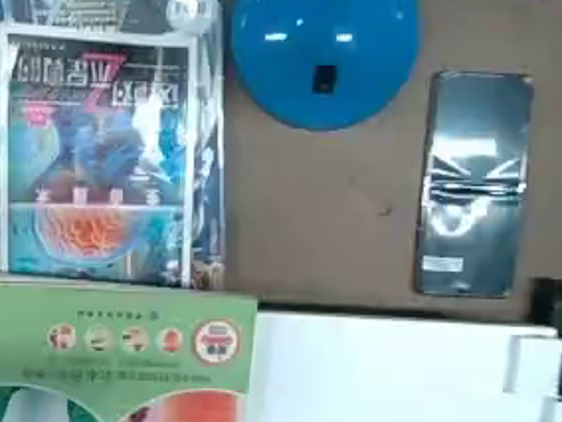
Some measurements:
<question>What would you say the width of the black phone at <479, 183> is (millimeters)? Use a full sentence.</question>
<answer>Edge to edge, the black phone at <479, 183> spans 78mm.</answer>
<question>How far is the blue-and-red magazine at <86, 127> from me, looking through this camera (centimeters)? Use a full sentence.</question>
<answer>The camera is separated from the blue-and-red magazine at <86, 127> by 55.0cm.</answer>
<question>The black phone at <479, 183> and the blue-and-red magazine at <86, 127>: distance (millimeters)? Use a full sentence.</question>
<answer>Between the black phone at <479, 183> and the blue-and-red magazine at <86, 127>, the distance is 296mm.</answer>
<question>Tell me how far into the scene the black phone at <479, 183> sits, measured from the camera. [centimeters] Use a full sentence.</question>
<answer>The distance from the camera to the black phone at <479, 183> is 57.7cm.</answer>
